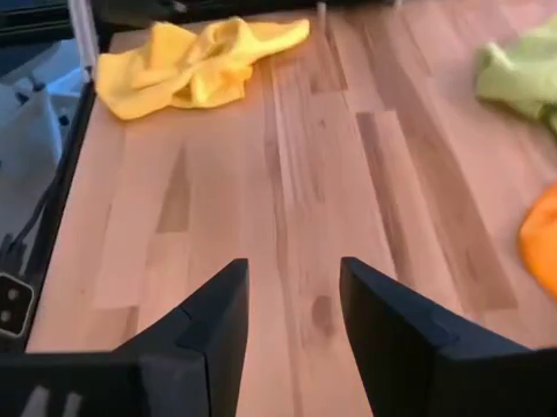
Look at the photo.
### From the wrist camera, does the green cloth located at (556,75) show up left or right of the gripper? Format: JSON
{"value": "right"}

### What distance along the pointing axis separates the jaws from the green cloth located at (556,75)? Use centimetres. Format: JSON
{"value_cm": 30.1}

